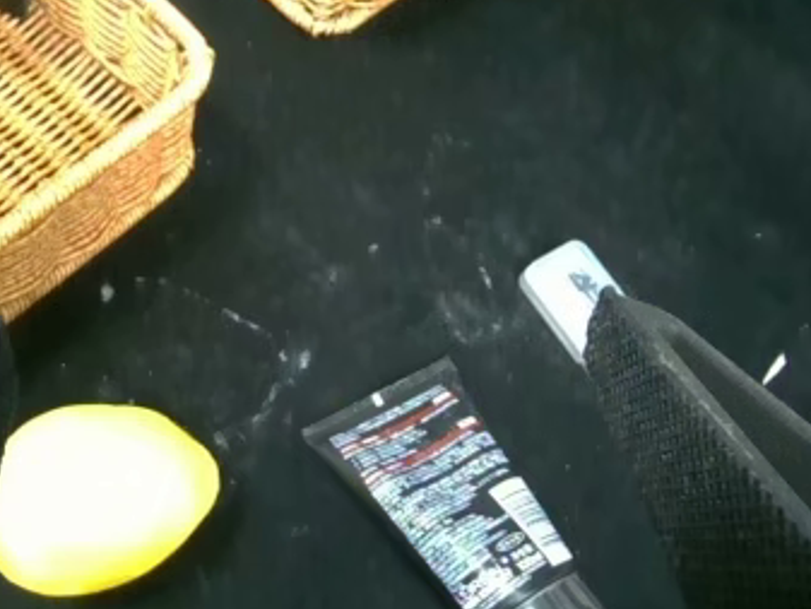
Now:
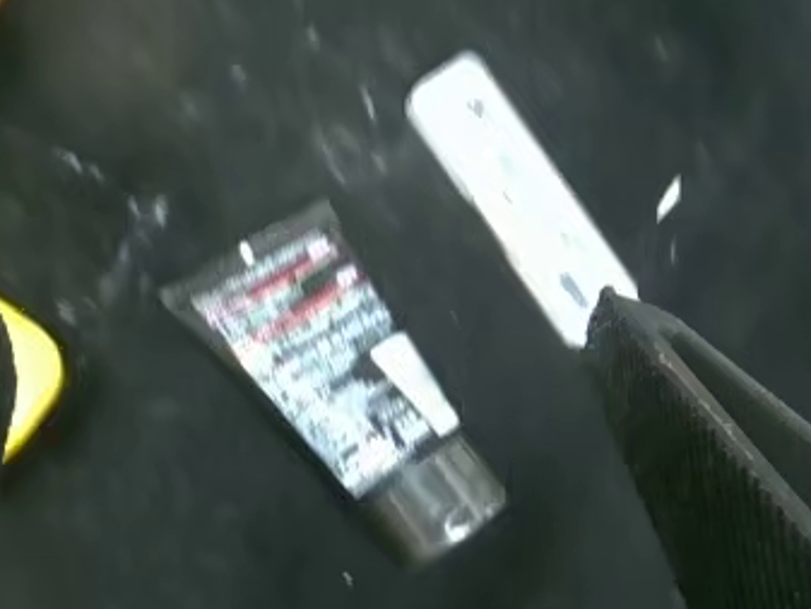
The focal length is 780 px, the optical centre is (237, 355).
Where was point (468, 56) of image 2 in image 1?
[577, 244]
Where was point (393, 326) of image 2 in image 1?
[510, 469]
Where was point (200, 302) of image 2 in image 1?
[336, 437]
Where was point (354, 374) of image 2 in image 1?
[475, 508]
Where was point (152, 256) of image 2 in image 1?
[297, 398]
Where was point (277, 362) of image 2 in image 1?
[404, 493]
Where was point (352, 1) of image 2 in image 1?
[472, 193]
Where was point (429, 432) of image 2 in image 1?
[544, 564]
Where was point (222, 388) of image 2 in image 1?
[354, 515]
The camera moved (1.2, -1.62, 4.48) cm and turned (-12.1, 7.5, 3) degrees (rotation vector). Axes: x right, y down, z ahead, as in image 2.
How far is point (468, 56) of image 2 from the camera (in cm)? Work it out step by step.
Match in image 1: (577, 244)
Lens distortion: small
Corrected for the turn = (577, 244) rotated by (12.1, -7.5, -3) degrees = (466, 62)
Shift in y = 62 - 56 = 6 px, too small to triangulate
Estimated depth ≈ 33.7 cm
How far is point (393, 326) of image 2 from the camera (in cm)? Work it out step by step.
Match in image 1: (510, 469)
Lens distortion: small
Corrected for the turn = (510, 469) rotated by (12.1, -7.5, -3) degrees = (399, 291)
Shift in y = 291 - 326 = -35 px
Pixels from centre = 291 - 355 = -64 px
Depth = (focal length * move down - pixels from centre * move ahead) / shift = (780 * (-1.62) - (-64) * 4.48) / (-35) = (-1263.6 - (-286.72)) / (-35) = -976.88 / (-35) = 27.9 cm
